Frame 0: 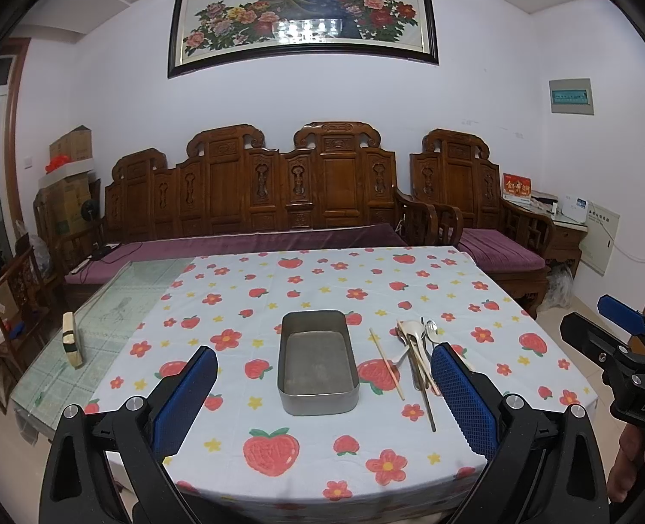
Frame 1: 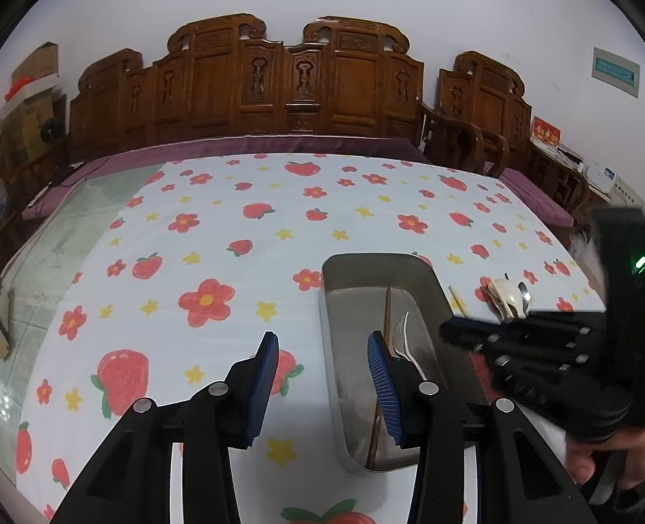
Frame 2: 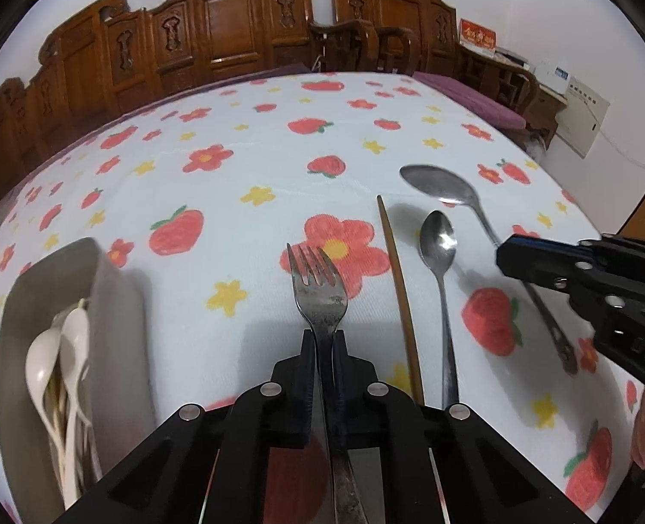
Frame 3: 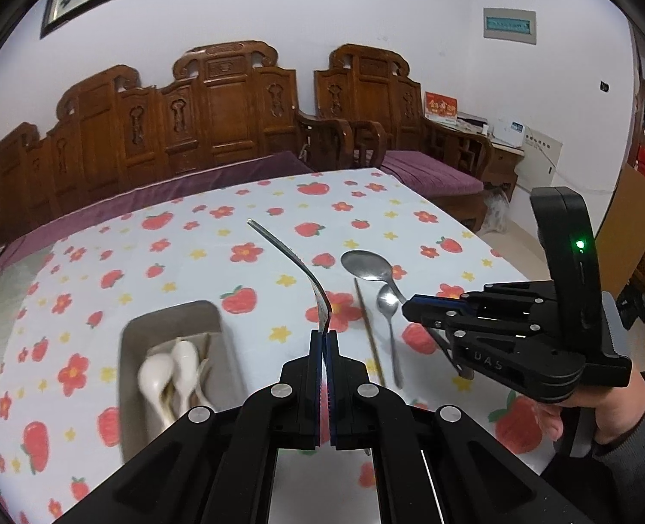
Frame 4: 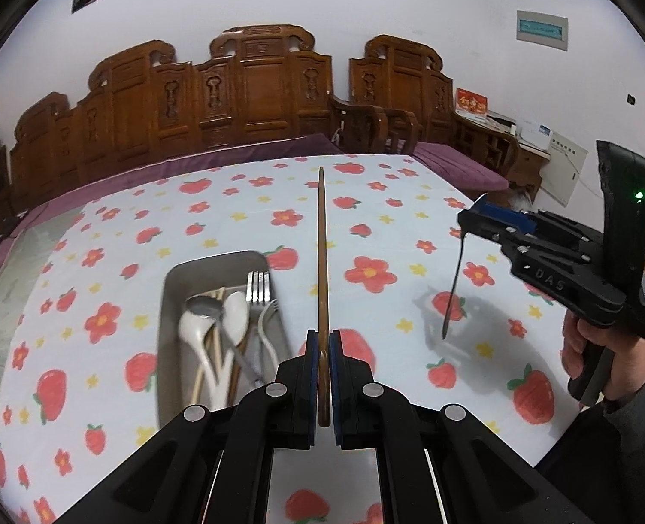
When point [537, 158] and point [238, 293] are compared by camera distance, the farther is point [537, 158].
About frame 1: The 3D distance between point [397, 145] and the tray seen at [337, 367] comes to 3.8 feet.
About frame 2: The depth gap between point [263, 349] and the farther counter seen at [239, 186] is 0.3 feet.
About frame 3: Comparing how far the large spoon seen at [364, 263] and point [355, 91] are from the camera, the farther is point [355, 91].
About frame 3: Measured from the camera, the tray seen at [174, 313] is 0.8 feet away.
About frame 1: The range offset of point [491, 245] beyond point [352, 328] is 0.5 feet.
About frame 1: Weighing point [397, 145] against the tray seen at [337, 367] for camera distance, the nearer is the tray seen at [337, 367].
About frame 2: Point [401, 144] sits 0.9 feet from the camera.
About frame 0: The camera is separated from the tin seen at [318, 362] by 1.5 feet.
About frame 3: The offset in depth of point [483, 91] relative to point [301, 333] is 3.4 feet.
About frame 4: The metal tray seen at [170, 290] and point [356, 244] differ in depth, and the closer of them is the metal tray seen at [170, 290].
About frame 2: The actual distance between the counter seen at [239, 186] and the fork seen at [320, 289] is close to 0.4 feet.
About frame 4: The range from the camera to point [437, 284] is 1.1 feet.
